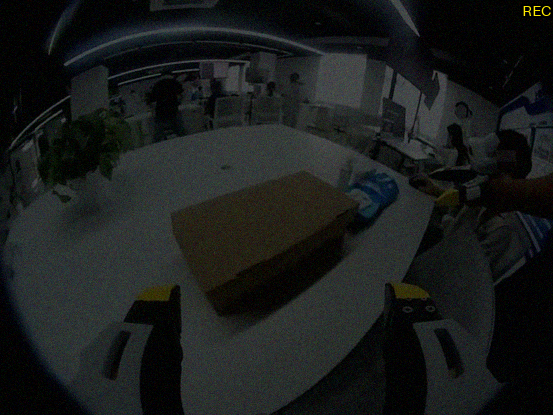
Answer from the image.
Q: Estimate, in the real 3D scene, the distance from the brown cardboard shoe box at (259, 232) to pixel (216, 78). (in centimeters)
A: 355.2
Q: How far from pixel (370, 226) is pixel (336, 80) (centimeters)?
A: 532.2
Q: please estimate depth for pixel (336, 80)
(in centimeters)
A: 412.4
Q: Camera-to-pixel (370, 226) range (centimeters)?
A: 41.6
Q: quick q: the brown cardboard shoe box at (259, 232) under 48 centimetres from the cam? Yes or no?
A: Yes
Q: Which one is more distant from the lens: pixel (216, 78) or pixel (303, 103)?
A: pixel (303, 103)
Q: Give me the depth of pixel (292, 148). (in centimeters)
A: 82.9
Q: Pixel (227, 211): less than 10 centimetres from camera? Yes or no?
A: No
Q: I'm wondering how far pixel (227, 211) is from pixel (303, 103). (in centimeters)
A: 458.8
